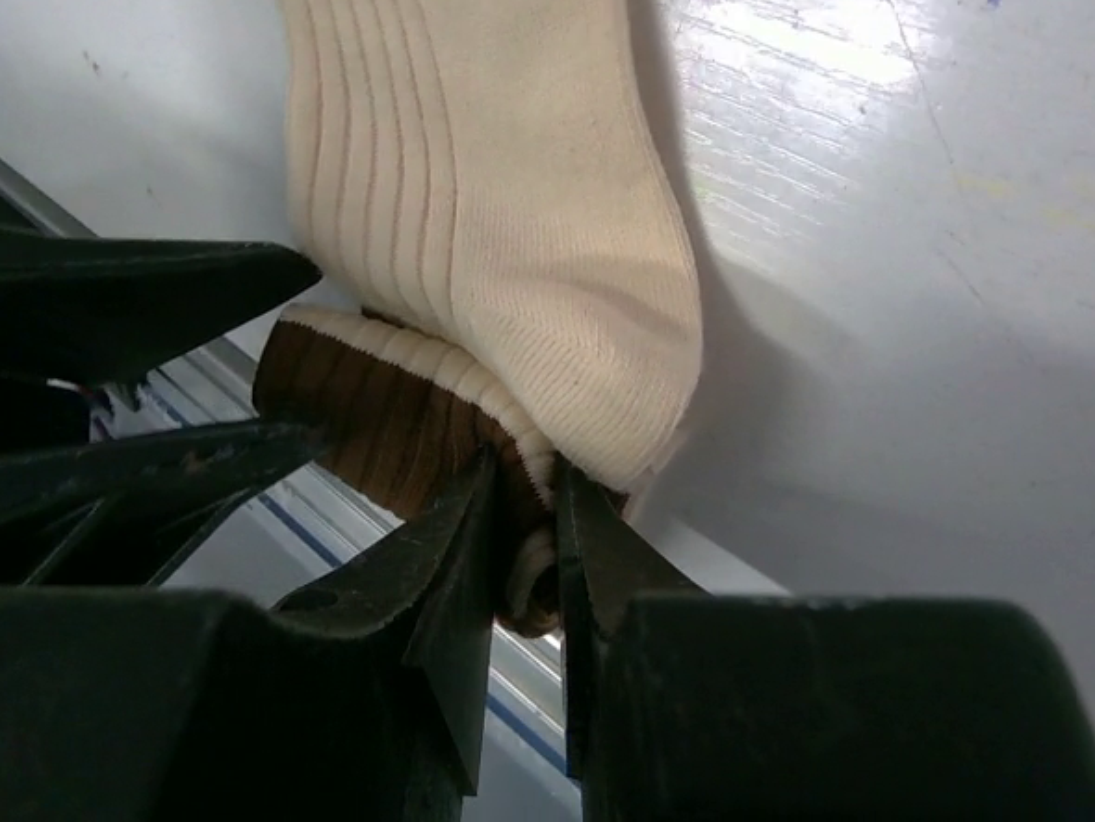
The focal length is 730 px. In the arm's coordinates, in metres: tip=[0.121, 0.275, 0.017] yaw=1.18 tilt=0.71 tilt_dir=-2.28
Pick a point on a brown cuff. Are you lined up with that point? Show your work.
Brown cuff: at (403, 403)
Spot straight below the gripper: (567, 432)
Error right in the picture ≈ -0.023 m
Error up in the picture ≈ 0.011 m
Picture right, in the arm's axes = (cos(yaw), sin(yaw)) = (cos(1.18), sin(1.18)) = (0.381, 0.925)
Picture up, in the arm's axes = (-sin(yaw), cos(yaw)) = (-0.925, 0.381)
Move = error right · picture right + error up · picture up = -0.023 · (0.381, 0.925) + 0.011 · (-0.925, 0.381) = (-0.019, -0.017) m
Goal = tip + move = (0.121, 0.275) + (-0.019, -0.017) = (0.102, 0.258) m
Length of the move = √((-0.019)² + (-0.017)²) = 0.025 m
Lined up (within 0.02 m)? 0.025 ≥ 0.02, so no
